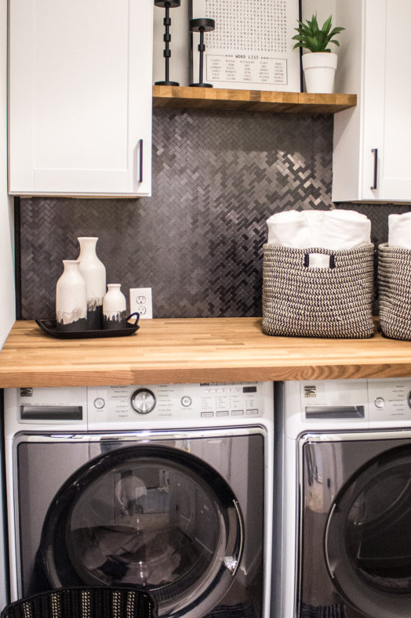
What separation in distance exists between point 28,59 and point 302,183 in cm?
113

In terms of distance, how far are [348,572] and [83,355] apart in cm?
99

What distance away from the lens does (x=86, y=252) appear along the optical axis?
2325 mm

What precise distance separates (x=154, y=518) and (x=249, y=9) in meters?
1.87

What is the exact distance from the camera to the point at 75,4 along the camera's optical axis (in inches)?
87.3

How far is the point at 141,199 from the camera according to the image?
8.58 ft

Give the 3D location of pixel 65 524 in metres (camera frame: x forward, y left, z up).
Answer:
(1.85, 0.38, -0.58)

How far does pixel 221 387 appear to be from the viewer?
1900 millimetres

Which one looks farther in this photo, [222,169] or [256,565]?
[222,169]

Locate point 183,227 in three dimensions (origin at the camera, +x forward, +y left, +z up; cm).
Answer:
(266, 8, 32)

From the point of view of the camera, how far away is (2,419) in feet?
6.39

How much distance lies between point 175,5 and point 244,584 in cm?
191

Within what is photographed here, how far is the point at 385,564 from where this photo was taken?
2.01m

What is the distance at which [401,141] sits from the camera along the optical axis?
243 cm

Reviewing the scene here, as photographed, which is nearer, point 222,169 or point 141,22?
point 141,22

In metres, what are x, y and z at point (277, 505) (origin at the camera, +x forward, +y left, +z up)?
(2.02, -0.21, -0.59)

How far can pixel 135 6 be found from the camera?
2.24 m

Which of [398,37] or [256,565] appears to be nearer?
[256,565]

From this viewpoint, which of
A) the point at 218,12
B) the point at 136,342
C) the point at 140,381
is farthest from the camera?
the point at 218,12

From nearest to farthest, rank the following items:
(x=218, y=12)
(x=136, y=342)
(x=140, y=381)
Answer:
(x=140, y=381) → (x=136, y=342) → (x=218, y=12)

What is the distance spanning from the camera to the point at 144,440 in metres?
1.84

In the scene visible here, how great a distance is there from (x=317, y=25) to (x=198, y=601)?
1988 millimetres

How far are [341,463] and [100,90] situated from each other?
1.41 meters
